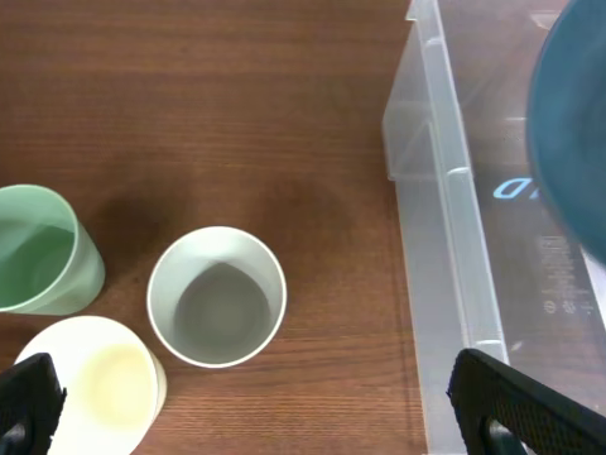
Q: find the forward offset of the green cup seen at (22,266) from the fingertips along the gripper's pointing direction
A: about 7.3 inches
Q: find the forward offset of the white cup seen at (217,286) from the fingertips along the gripper's pointing direction
A: about 7.3 inches
Q: which way to nudge the arm for the green cup seen at (22,266), left or right
A: left
Q: Is the white cup seen at (217,286) located at the right of the gripper, in this picture? Yes or no?
A: no
